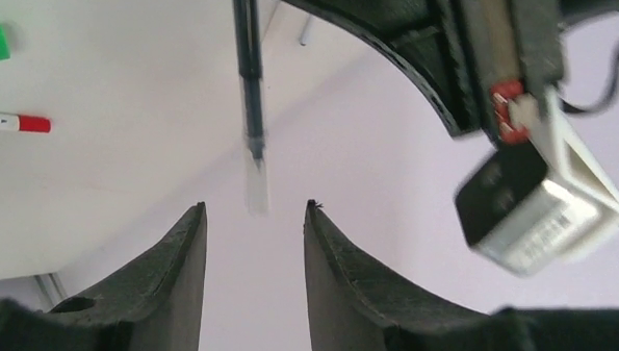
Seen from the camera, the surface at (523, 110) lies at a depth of 13.6 cm.
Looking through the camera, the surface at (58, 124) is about 38.1 cm away.
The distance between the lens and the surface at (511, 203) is 16.5 cm.
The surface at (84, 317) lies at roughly 5.9 cm from the camera.
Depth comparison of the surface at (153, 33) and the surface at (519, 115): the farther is the surface at (153, 33).
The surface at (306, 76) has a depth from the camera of 64.2 cm.
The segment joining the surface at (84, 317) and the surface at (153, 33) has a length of 34.4 cm.
